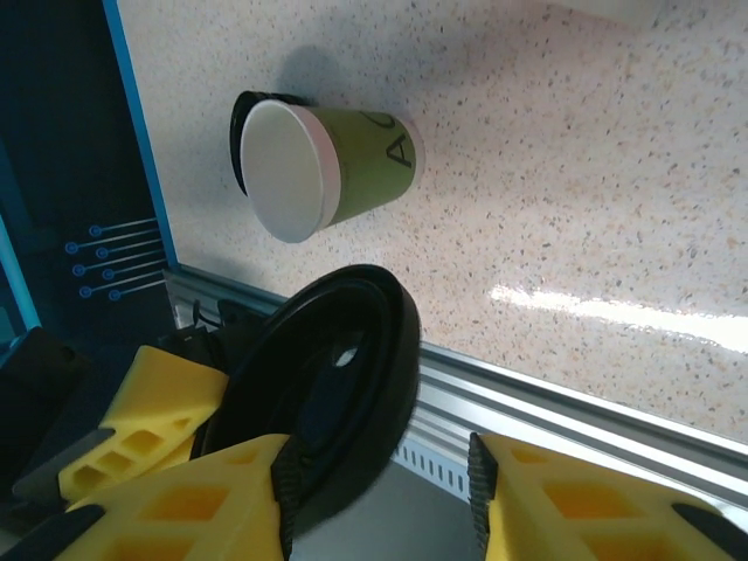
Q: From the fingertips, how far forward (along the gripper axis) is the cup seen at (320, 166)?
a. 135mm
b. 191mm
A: b
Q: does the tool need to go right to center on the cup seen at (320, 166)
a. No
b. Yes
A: a
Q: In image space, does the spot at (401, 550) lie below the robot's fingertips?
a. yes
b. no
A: a
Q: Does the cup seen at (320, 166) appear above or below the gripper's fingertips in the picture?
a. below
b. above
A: b
